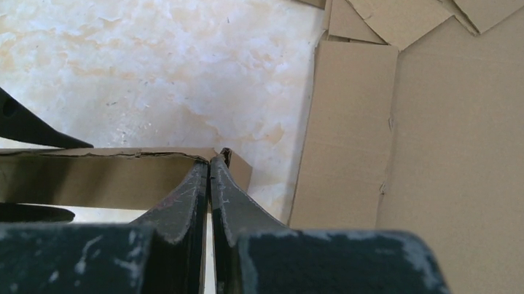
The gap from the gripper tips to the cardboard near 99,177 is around 6.0cm.
